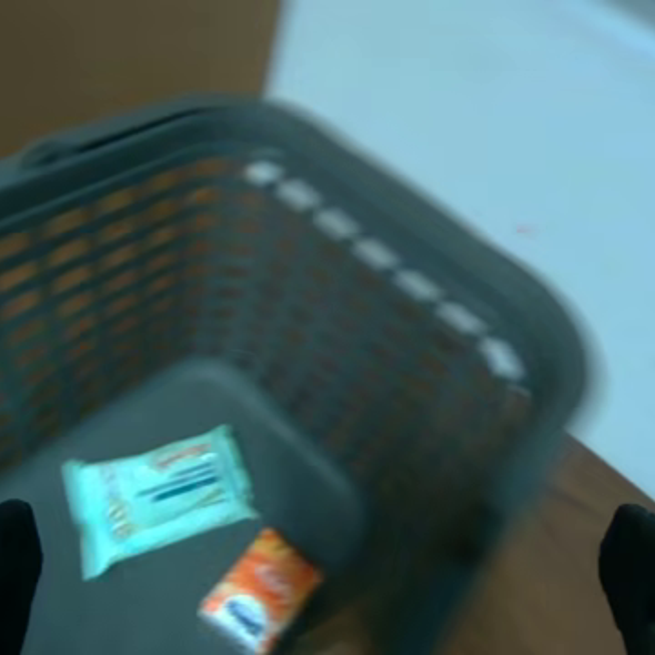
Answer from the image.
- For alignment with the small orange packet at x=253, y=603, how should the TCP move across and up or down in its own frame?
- 4.4 cm left, 27.4 cm down
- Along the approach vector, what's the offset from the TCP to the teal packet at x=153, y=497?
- approximately 27.1 cm
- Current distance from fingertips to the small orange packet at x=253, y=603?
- approximately 34.7 cm
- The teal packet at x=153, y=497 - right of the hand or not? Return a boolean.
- false
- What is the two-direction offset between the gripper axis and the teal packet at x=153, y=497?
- 12.3 cm left, 23.7 cm down
